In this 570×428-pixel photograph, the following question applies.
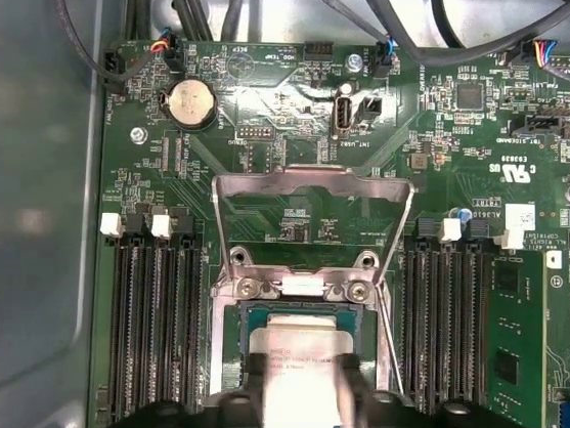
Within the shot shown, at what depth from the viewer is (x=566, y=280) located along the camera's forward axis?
175 mm

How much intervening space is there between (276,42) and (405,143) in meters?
0.079

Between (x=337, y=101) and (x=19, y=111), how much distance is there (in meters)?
0.115

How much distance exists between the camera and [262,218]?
17.7 centimetres

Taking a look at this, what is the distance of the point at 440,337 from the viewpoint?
0.563 ft

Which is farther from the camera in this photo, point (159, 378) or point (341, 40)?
point (341, 40)

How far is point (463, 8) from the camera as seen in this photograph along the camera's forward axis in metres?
0.196

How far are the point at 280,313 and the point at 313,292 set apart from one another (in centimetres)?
1.7

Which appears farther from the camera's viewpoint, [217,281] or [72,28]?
[217,281]

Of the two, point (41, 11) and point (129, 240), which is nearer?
point (41, 11)

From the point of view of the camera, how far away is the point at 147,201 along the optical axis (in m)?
0.178

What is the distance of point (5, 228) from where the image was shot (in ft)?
0.401

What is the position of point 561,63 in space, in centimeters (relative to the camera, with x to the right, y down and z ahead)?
(12.4, -6.7, 18.1)

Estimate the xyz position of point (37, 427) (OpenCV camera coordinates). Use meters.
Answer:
(-0.088, 0.076, 0.142)

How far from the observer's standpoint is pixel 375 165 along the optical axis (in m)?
0.178

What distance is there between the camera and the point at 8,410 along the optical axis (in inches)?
4.98

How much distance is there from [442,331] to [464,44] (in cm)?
13.5
